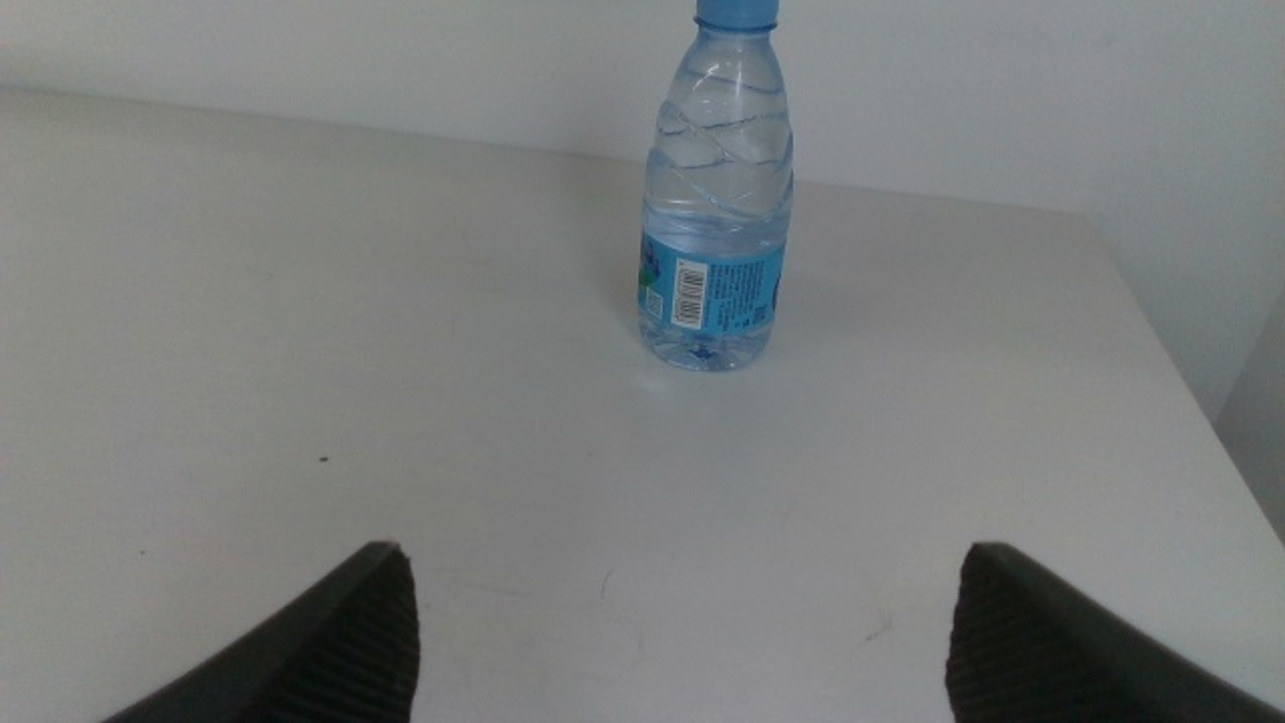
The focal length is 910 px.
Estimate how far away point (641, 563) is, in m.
0.325
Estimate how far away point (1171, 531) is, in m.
0.356
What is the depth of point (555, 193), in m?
0.588
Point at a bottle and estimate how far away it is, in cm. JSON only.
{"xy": [719, 173], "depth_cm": 37.5}
